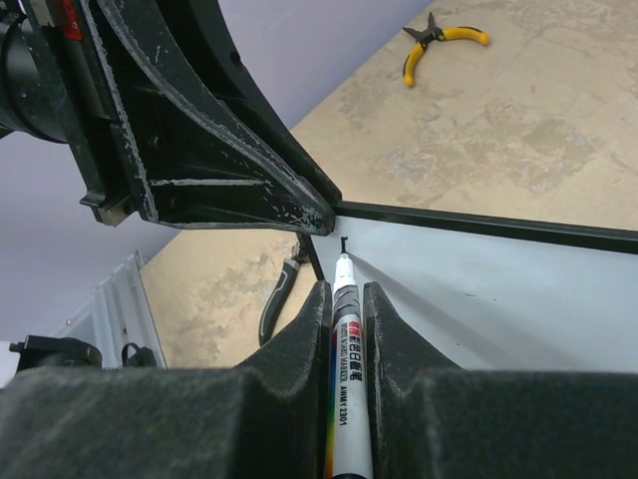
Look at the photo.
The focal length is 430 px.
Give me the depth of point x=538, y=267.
About 138 millimetres.
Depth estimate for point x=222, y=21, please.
About 187 millimetres.
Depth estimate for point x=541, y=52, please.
About 475 millimetres.
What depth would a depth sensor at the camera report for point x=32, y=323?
About 675 millimetres.
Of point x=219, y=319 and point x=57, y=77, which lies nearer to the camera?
Point x=57, y=77.
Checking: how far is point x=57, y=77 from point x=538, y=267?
About 180 millimetres.
